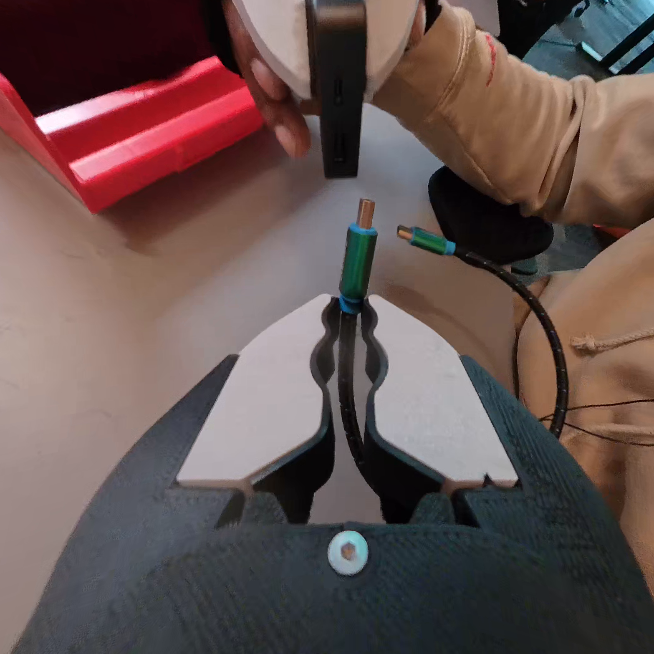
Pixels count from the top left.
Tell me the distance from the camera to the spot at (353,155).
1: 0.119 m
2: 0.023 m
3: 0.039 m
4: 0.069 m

1

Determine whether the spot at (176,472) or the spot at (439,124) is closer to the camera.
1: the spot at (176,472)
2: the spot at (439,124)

1

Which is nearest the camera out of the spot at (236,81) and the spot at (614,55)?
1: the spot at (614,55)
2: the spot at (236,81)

2

